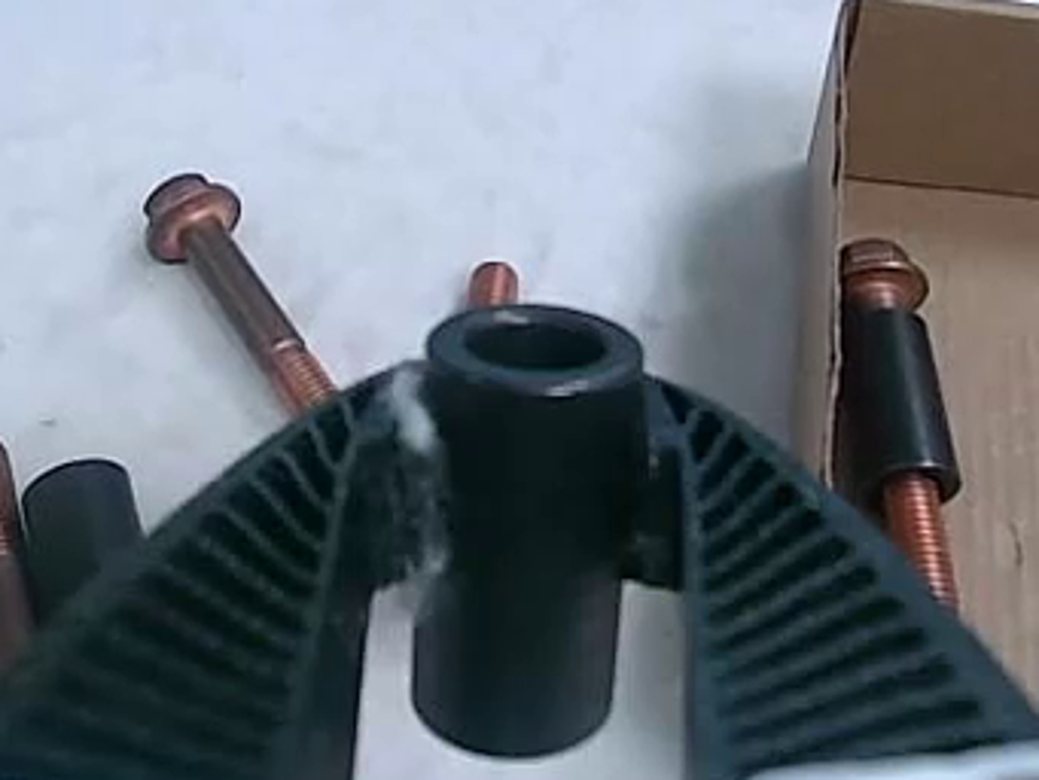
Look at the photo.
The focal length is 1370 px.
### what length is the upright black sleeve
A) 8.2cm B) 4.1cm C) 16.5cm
B) 4.1cm

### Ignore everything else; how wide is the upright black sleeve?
1.7cm

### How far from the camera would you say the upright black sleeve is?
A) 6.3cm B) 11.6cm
B) 11.6cm

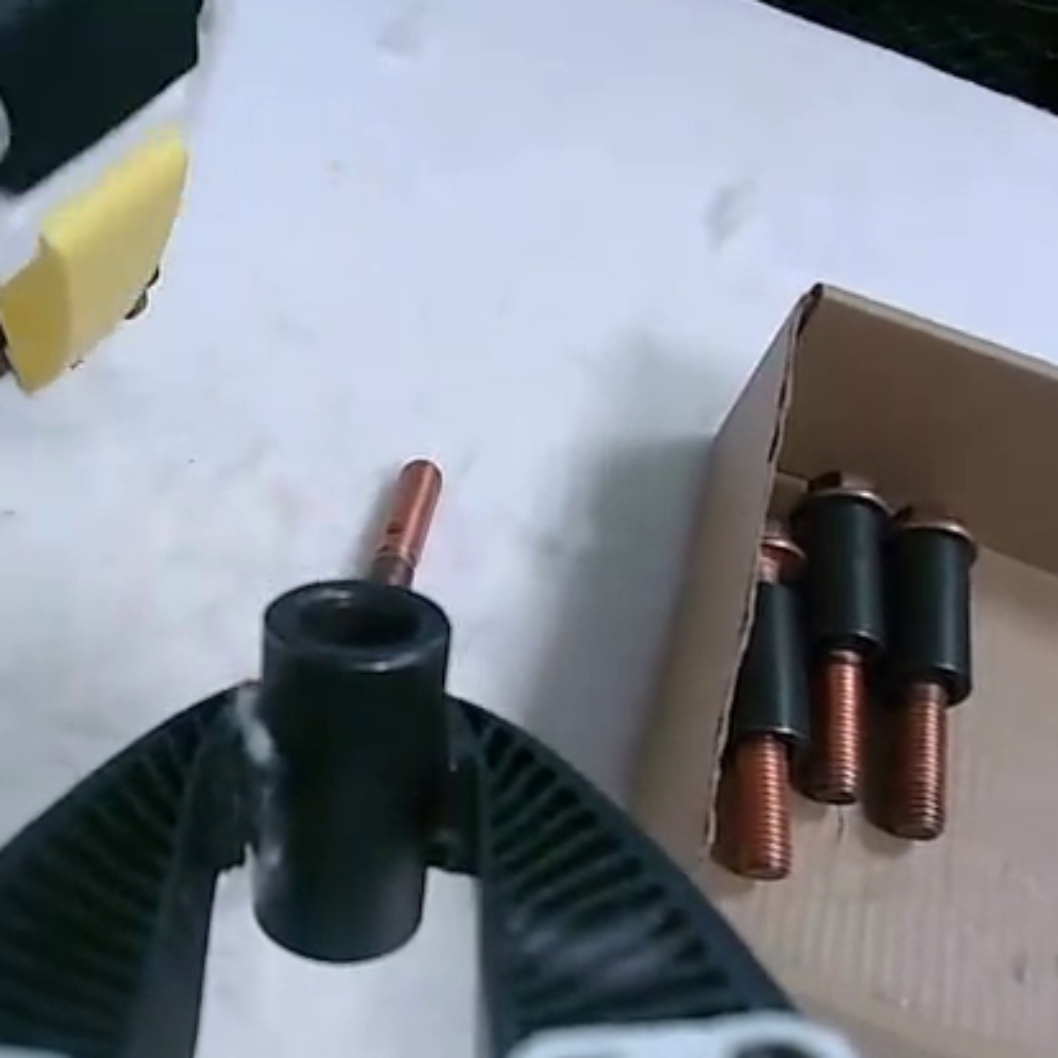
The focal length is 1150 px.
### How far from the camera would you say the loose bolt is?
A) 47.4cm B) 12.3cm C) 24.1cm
C) 24.1cm

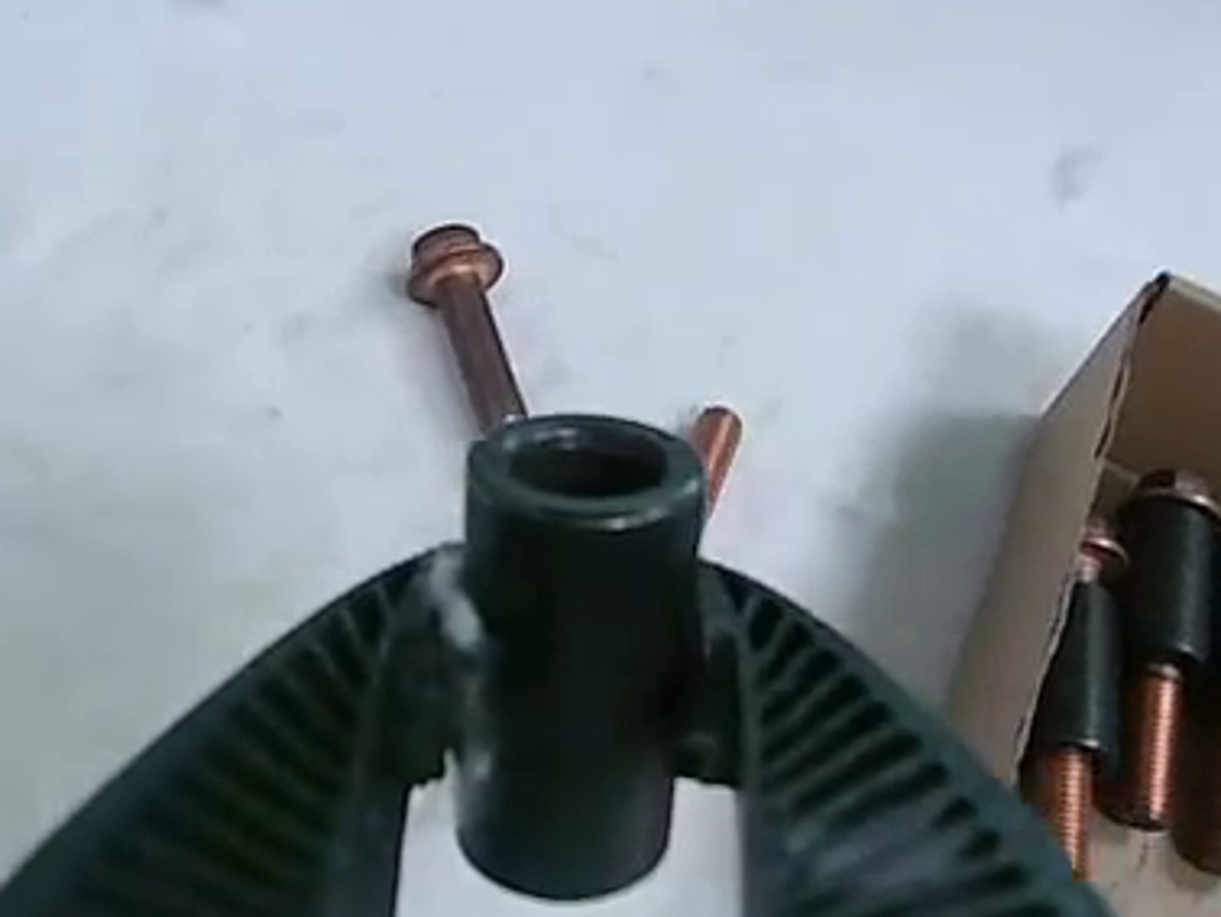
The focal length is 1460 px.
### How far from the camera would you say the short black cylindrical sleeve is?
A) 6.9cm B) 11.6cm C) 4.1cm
B) 11.6cm

